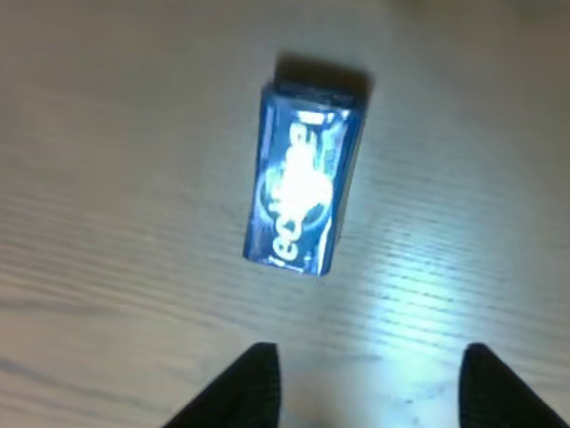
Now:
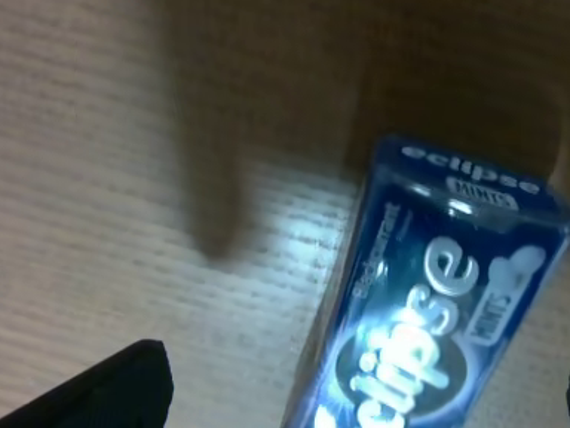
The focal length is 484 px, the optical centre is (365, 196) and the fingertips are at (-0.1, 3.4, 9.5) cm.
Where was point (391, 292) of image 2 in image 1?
[278, 154]
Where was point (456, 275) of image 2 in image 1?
[306, 141]
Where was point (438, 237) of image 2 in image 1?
[293, 122]
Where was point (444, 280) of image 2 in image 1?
[301, 144]
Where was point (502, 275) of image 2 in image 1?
[328, 139]
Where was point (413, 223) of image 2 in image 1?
[281, 116]
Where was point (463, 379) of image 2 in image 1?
[325, 199]
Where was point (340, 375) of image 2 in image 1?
[263, 203]
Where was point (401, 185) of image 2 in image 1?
[273, 98]
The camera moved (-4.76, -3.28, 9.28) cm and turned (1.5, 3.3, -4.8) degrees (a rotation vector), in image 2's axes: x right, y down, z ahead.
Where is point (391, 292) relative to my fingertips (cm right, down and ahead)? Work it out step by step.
Same point in image 1: (278, 154)
Lens distortion: small
With the camera's turn undone = (278, 154) rotated by (-1.5, -3.3, 4.8) degrees = (252, 158)
Parallax in x = 252 - 391 = -139 px
Pixels from centre = 252 - 365 = -113 px
Depth = (focal length * move right - pixels from centre * move ahead) / parallax = (484 * (-4.76) - (-113) * 9.28) / (-139) = (-2303.84 - (-1048.64)) / (-139) = -1255.2 / (-139) = 9.0 cm
Right of the camera = (x - centre x) * depth / focal length = (391 - 365) * 9.0 / 484 = 0.5 cm
Down from the camera = (y - centre y) * depth / focal length = (292 - 196) * 9.0 / 484 = 1.8 cm
From the fingertips = (right, down, depth) - fingertips = (0.5, 1.8, 9.0) - (-0.1, 3.4, 9.5) = (0.6, -1.6, -0.5) cm
Between the fingers? maybe
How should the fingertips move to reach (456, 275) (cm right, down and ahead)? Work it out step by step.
Same point in image 1: (306, 141)
Lens distortion: small
With the camera's turn undone = (306, 141) rotated by (-1.5, -3.3, 4.8) degrees = (282, 147)
Parallax in x = 282 - 456 = -174 px
Pixels from centre = 282 - 365 = -83 px
Depth = (focal length * move right - pixels from centre * move ahead) / parallax = (484 * (-4.76) - (-83) * 9.28) / (-174) = (-2303.84 - (-770.24)) / (-174) = -1533.6 / (-174) = 8.8 cm
Right of the camera = (x - centre x) * depth / focal length = (456 - 365) * 8.8 / 484 = 1.7 cm
Down from the camera = (y - centre y) * depth / focal length = (275 - 196) * 8.8 / 484 = 1.4 cm
From the fingertips = (right, down, depth) - fingertips = (1.7, 1.4, 8.8) - (-0.1, 3.4, 9.5) = (1.8, -2.0, -0.7) cm
Between the fingers? no
